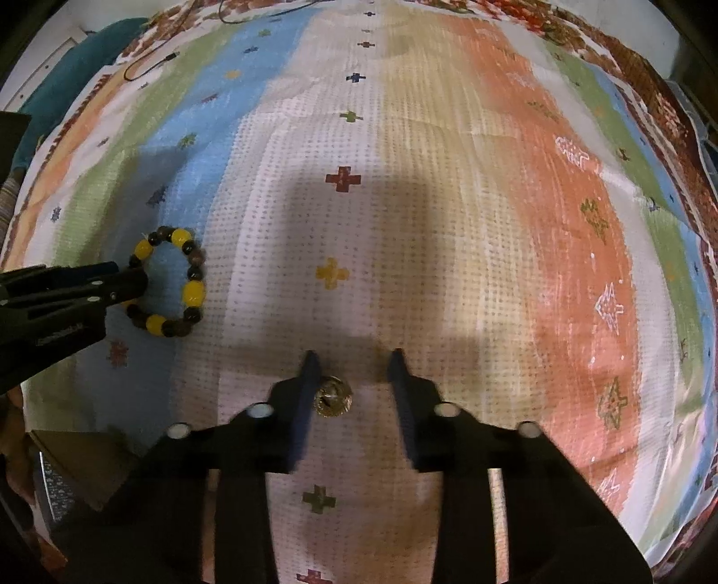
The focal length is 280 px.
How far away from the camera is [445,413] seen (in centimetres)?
7.6

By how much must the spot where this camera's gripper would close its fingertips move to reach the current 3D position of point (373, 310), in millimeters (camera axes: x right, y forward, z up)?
(6, 0, 29)

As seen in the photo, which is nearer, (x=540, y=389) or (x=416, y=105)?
(x=540, y=389)

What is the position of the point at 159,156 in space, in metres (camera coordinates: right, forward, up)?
(-0.170, 0.169, 0.118)

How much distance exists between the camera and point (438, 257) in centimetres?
13.7

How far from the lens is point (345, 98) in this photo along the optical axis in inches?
6.76

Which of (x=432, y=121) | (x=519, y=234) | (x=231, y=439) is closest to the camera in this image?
(x=231, y=439)

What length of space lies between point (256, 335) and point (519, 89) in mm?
331

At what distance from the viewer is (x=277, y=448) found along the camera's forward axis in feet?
0.209

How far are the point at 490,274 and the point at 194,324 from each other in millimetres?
160

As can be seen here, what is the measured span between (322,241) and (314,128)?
90mm

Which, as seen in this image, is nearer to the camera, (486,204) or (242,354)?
(242,354)

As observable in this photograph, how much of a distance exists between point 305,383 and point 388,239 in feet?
0.271

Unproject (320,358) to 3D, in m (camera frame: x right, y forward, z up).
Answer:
(-0.017, 0.124, -0.029)

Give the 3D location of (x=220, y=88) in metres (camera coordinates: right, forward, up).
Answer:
(-0.138, 0.194, 0.206)

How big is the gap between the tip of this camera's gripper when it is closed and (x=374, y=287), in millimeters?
40

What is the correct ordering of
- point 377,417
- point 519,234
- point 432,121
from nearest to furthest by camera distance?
point 377,417 → point 519,234 → point 432,121

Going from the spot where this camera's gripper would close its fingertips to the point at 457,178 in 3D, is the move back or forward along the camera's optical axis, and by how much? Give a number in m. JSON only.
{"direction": "forward", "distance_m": 0.021}

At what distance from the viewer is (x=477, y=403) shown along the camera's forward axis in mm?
118

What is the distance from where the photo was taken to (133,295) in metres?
0.127

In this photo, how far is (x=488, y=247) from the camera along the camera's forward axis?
139 millimetres

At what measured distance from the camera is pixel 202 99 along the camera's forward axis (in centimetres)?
19.0

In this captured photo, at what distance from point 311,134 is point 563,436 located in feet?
0.805

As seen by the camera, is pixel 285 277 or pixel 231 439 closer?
pixel 231 439

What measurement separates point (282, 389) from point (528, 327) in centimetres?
12.6

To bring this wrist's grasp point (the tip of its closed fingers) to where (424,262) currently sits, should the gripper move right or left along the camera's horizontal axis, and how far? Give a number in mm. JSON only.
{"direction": "right", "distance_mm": 32}

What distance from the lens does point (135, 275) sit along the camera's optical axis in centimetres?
12.9
